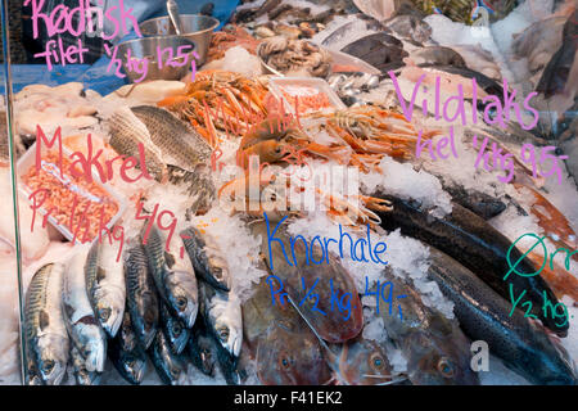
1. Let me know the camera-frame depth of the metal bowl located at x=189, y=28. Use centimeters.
242 cm
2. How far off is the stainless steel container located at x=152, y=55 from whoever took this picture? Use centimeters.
191 cm
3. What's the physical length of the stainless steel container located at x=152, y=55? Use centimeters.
22 cm
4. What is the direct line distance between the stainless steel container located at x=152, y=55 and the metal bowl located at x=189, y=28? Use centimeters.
56 cm
